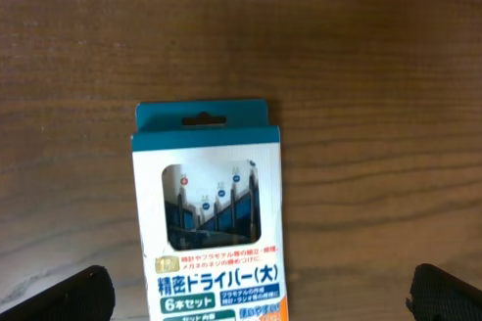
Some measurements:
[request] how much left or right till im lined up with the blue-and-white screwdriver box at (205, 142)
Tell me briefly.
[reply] Estimate: 2.6 cm left.
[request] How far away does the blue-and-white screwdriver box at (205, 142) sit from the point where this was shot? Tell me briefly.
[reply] About 16.2 cm from the camera.
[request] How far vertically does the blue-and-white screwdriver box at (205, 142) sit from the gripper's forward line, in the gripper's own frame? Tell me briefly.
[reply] I'd say 1.9 cm up.
